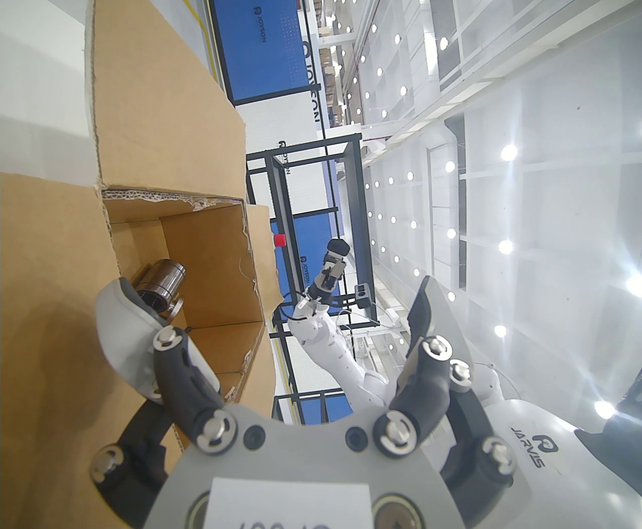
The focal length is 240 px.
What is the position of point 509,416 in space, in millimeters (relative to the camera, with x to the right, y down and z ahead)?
(358, 260, 397)

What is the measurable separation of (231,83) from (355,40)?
406.0 cm

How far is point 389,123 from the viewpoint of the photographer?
17.105ft

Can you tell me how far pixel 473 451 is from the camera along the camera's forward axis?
2.59 inches

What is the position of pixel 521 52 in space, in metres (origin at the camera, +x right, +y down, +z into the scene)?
(3.043, -3.069, 3.003)

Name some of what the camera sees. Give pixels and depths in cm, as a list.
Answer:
- cylinder [159, 288]: 32.6 cm

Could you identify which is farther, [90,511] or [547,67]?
[547,67]

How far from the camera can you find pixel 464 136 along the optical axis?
14.613ft

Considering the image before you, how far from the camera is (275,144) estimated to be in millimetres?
2884

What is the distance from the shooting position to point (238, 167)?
0.35 meters

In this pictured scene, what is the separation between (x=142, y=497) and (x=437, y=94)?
19.961 ft

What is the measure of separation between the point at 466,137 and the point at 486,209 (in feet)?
4.72

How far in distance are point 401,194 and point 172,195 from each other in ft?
22.39

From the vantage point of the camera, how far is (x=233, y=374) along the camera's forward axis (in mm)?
310

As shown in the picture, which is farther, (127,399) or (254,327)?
(254,327)

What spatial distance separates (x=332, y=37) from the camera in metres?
4.76

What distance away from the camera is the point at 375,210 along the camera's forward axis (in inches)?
275.76

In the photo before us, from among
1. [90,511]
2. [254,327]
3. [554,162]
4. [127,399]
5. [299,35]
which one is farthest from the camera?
[554,162]
